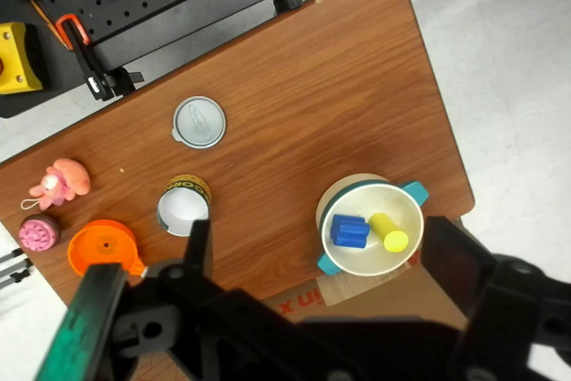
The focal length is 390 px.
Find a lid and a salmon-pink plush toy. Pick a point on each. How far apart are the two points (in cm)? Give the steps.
Lid: pixel (199, 130), depth ≈ 48.5 cm
Salmon-pink plush toy: pixel (65, 183), depth ≈ 48.7 cm
Gap in the image plane ≈ 18.1 cm
Depth gap = 48.7 − 48.5 = 0.2 cm
Distance = √(gap in the image plane² + depth gap²) = √(18.1² + 0.2²) = 18.1 cm
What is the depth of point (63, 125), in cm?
121.0
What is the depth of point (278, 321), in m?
0.087
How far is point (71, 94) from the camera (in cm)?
117.9
